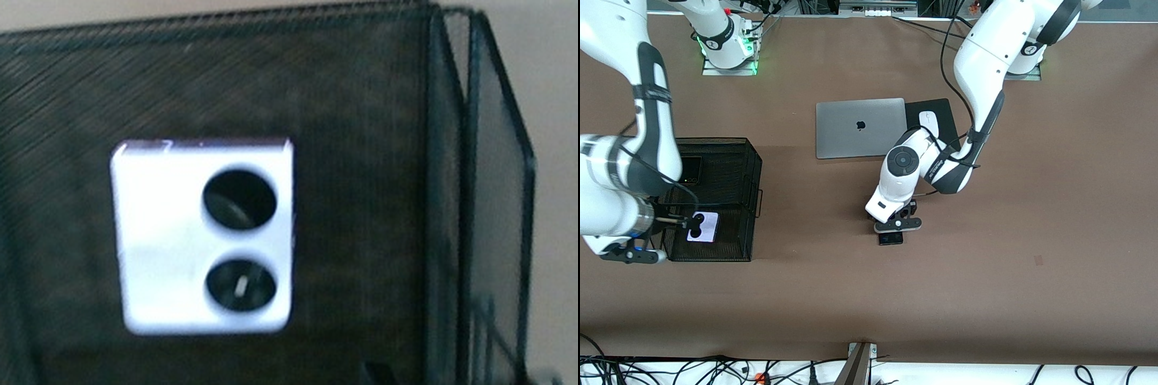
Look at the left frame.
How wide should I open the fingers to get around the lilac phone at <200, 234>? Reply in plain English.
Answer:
About 0.076 meters.
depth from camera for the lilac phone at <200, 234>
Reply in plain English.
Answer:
It's 0.263 meters away.
